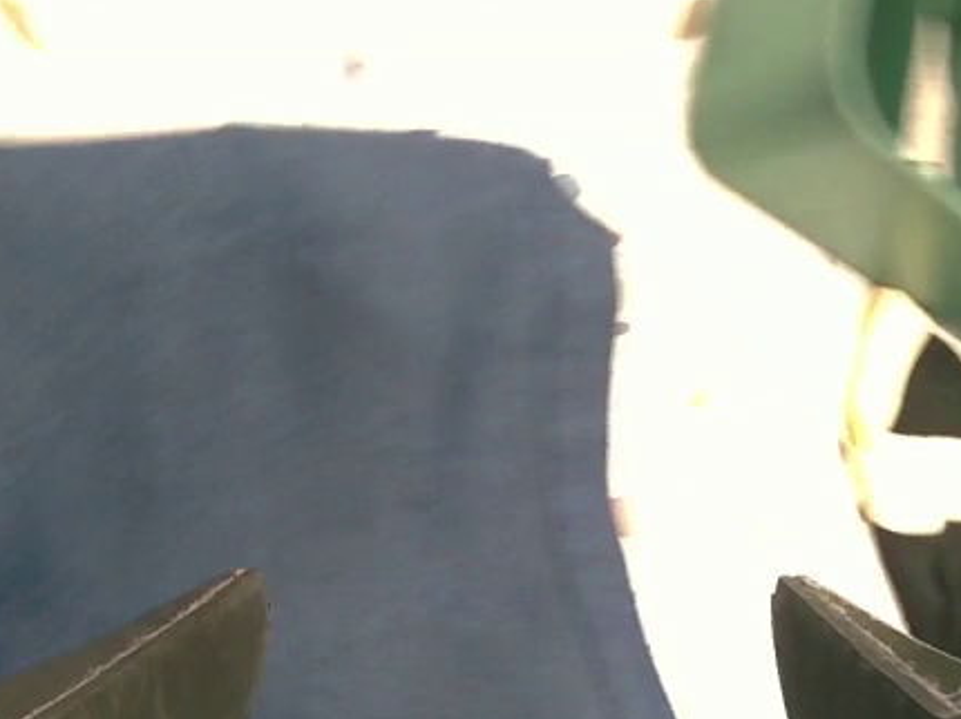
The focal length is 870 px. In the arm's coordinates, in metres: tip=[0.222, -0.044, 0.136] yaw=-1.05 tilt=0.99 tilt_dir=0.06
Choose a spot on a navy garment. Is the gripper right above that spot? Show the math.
Navy garment: pixel (153, 365)
Where the gripper would land: (290, 535)
Gap right in the picture ≈ -0.039 m
Gap up in the picture ≈ 0.045 m
Picture right, in the arm's axes = (cos(yaw), sin(yaw)) = (cos(-1.05), sin(-1.05)) = (0.498, -0.867)
Picture up, in the arm's axes = (-sin(yaw), cos(yaw)) = (0.867, 0.498)
Move = gap right * picture right + gap up * picture up = -0.039 * (0.498, -0.867) + 0.045 * (0.867, 0.498) = (0.020, 0.056) m
Target = tip + move = (0.222, -0.044) + (0.020, 0.056) = (0.242, 0.012) m
Length of the move = sqrt(0.020^2 + 0.056^2) = 0.059 m
Lined up (within 0.02 m)? 0.059 >= 0.02, so no
